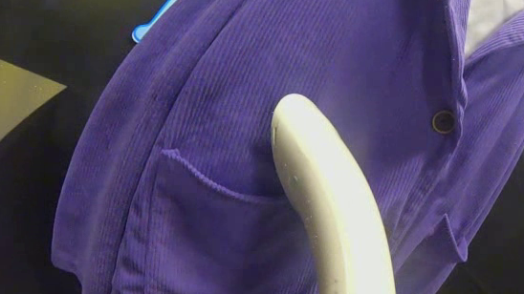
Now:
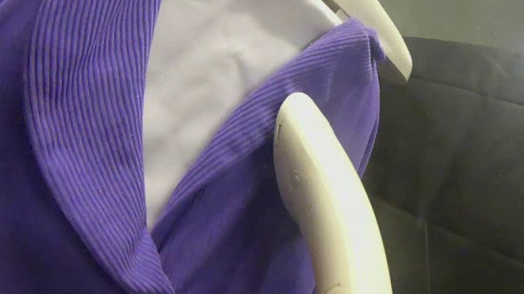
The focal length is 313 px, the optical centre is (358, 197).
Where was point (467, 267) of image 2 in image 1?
out of view
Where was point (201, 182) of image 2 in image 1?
[495, 53]
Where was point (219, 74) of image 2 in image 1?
[496, 4]
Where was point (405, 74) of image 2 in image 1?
out of view
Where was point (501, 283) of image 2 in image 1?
out of view
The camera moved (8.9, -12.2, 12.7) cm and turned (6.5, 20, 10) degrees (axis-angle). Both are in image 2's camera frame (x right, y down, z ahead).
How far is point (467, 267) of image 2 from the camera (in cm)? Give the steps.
In image 1: out of view, so can't triangulate
Estimated depth ≈ 60.4 cm
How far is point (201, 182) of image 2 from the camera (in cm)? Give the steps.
In image 1: (495, 53)
Lens distortion: too large to triangulate
Estimated depth ≈ 14.7 cm
